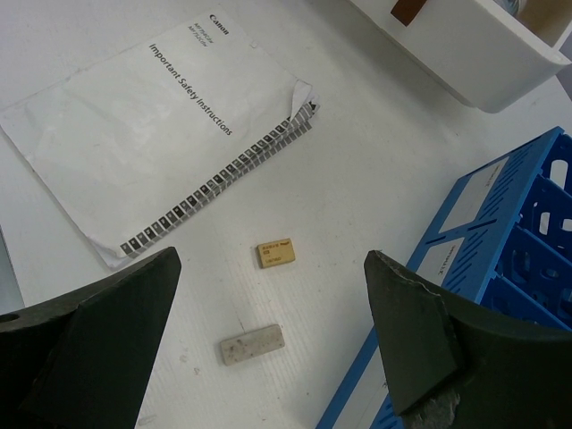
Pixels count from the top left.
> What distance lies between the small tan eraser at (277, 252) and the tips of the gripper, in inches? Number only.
7.1
